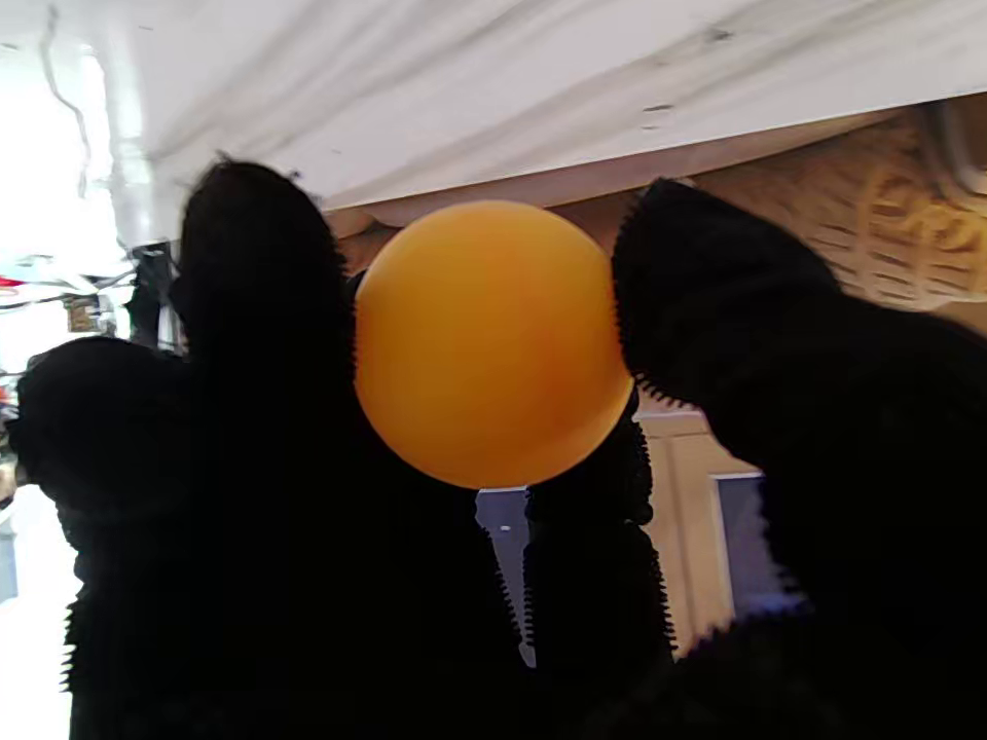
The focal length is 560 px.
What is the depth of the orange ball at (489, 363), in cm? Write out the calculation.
Actual size ~ 4.8 cm
Endpoints: (458, 206), (514, 485)
Apparent size = sqrt((514 - 458)**2 + (485 - 206)**2) = 285 px
Distance from the camera = focal length * actual size / apparent size = 560 * 4.8 / 285 = 9.4 cm
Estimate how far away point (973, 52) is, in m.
0.313
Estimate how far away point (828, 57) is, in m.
0.300
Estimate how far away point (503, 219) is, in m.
0.094
